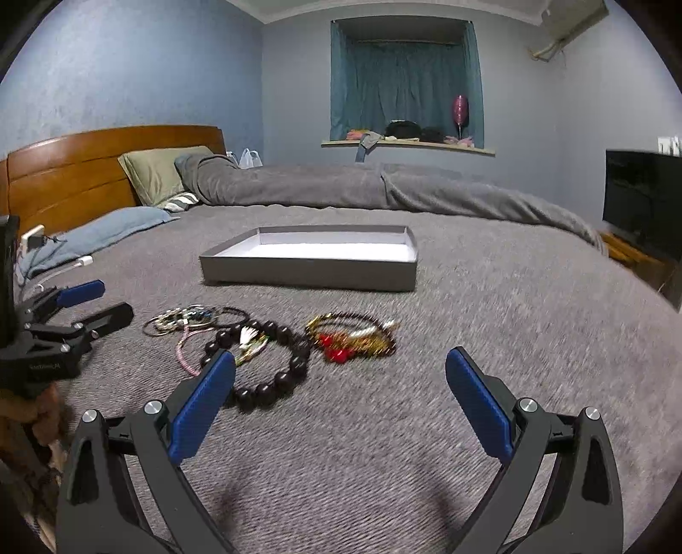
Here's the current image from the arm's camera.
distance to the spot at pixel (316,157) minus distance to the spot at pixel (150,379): 2.2 m
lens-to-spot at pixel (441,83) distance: 2.1 m
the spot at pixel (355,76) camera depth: 2.3 m
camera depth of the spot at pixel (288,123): 2.3 m
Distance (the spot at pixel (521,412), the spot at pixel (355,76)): 3.2 m
